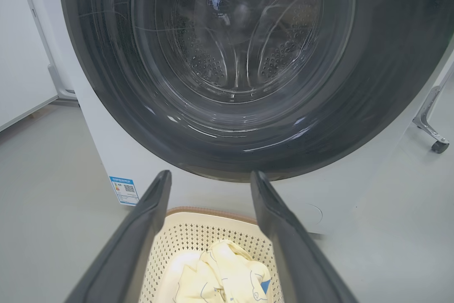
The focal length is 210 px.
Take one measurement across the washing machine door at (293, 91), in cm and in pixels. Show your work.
True size ≈ 44.8 cm
Endpoints: (94, 91), (418, 91)
Apparent size = 418 − 94 = 324 px
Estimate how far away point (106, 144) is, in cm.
45.2
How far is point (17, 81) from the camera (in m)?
0.886
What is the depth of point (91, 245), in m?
0.520
